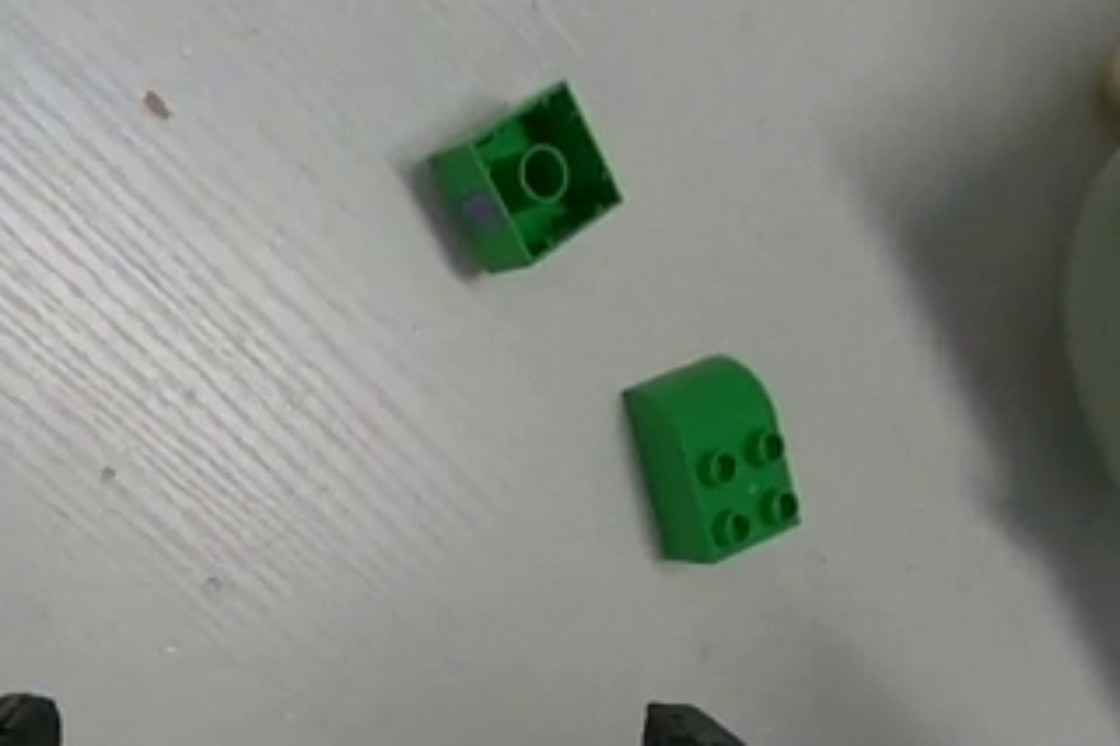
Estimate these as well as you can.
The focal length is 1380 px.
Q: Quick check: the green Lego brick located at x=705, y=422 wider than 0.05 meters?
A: No
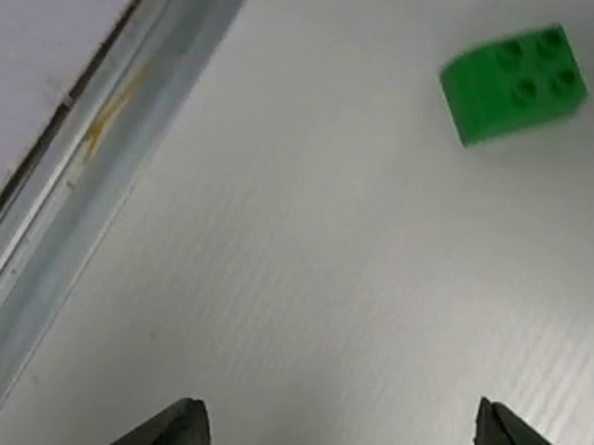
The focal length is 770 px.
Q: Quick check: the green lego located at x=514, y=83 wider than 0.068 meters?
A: No
